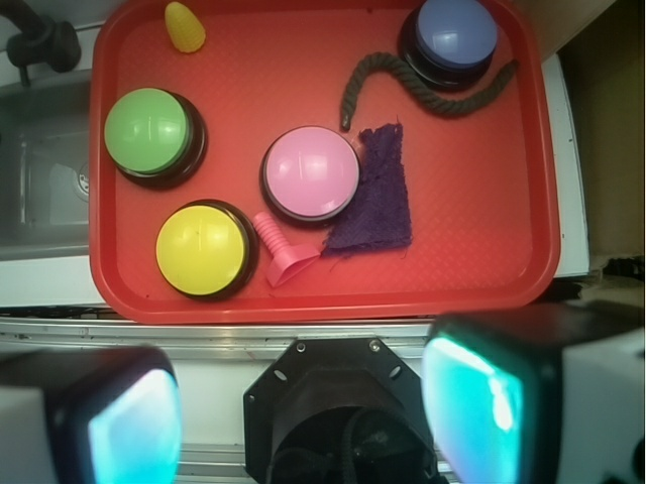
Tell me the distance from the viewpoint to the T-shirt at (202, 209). not in view
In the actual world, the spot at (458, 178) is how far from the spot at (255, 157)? 0.182 meters
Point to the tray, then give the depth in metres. (486, 273), 0.292 meters
